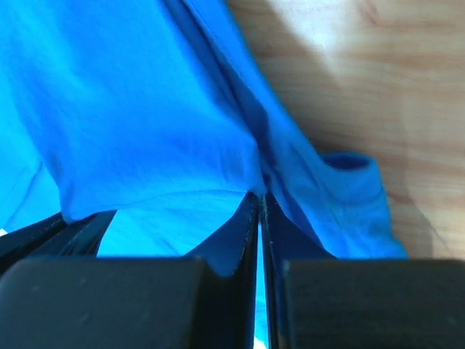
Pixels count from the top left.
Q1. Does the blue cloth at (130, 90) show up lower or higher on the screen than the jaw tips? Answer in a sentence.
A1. The blue cloth at (130, 90) is higher in the image.

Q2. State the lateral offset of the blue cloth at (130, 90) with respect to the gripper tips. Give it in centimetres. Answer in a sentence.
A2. With respect to the gripper tips, the lateral displacement of the blue cloth at (130, 90) is 5.6 centimetres left.

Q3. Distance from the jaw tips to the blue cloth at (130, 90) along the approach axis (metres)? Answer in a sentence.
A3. The approach-axis offset between the TCP and the blue cloth at (130, 90) is 0.033 metres.

